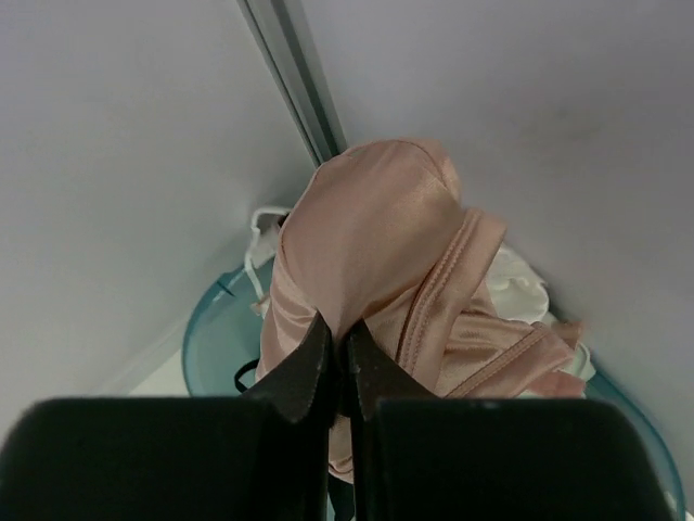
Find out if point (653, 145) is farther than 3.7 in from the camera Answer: Yes.
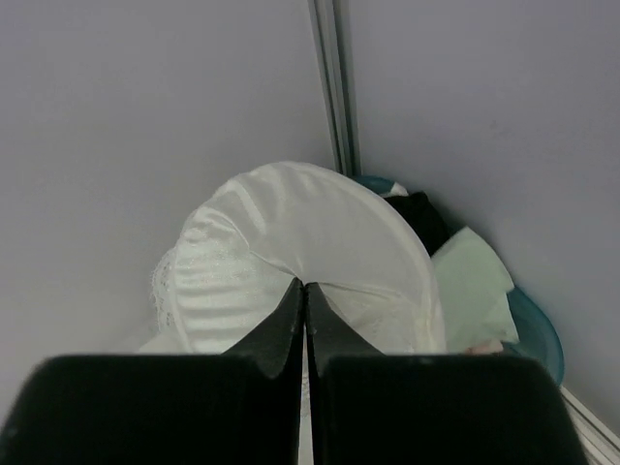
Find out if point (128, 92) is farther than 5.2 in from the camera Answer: Yes.
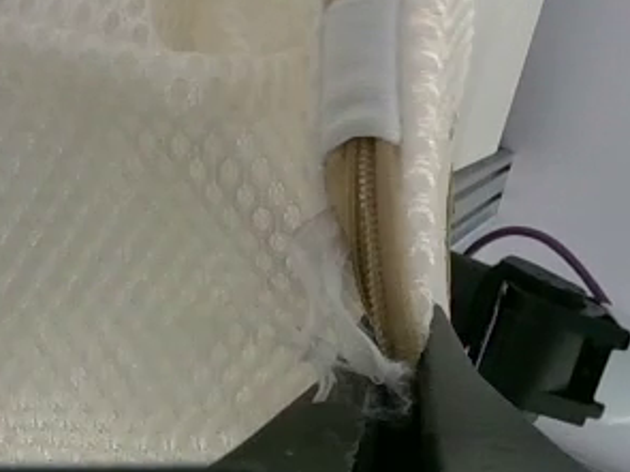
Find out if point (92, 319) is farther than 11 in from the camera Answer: No.
